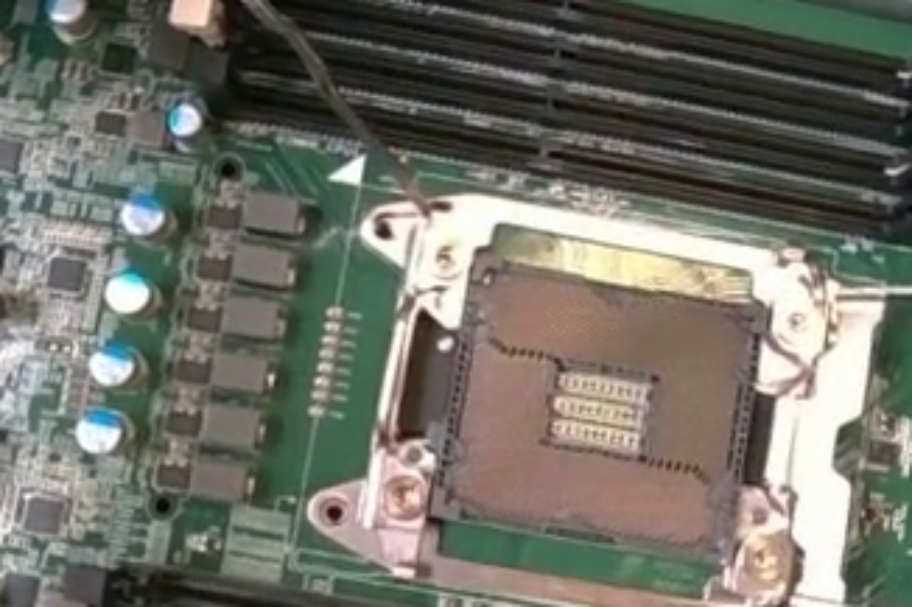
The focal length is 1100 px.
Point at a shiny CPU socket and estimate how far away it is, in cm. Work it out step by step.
Position in the image: (580, 398)
Opposite edges: (565, 602), (633, 219)
Apparent size = sqrt((633 - 565)^2 + (602 - 219)^2) = 389 px
Actual size ≈ 7.7 cm
Depth = focal length * actual size / apparent size = 1100 * 7.7 / 389 = 21.8 cm
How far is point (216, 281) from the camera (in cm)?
21.3
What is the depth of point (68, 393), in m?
0.211
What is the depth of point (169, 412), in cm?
21.1
